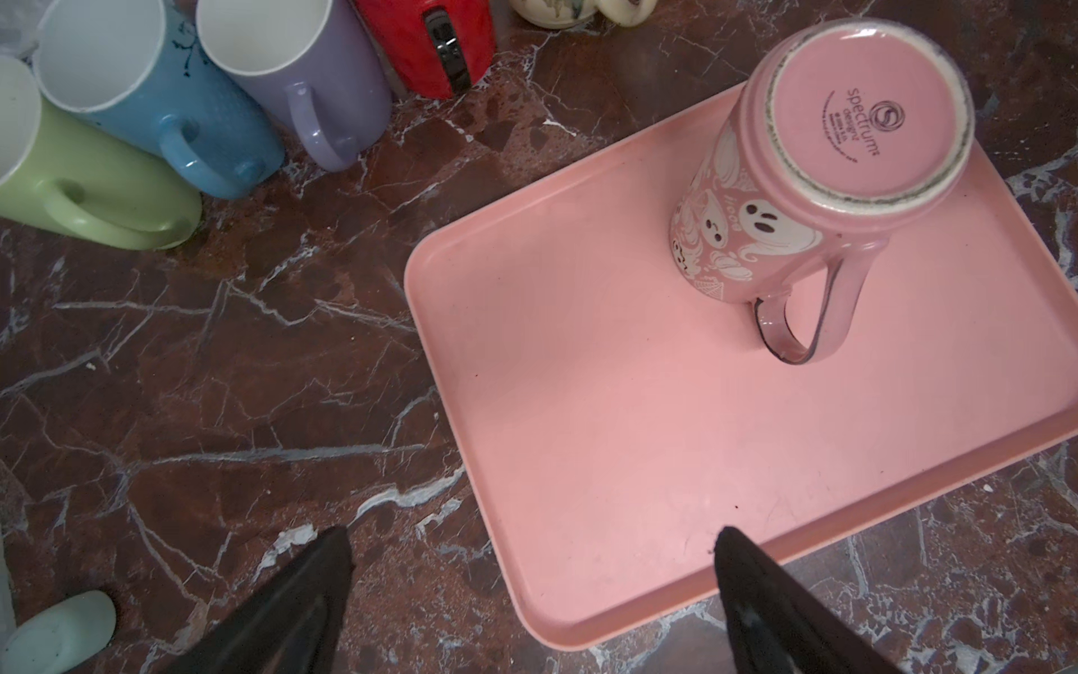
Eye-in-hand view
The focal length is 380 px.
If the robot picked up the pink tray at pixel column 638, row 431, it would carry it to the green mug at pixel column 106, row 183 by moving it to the left in the frame.
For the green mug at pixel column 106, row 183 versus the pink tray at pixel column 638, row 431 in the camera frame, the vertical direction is up.
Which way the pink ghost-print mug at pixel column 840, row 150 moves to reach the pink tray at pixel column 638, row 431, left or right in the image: left.
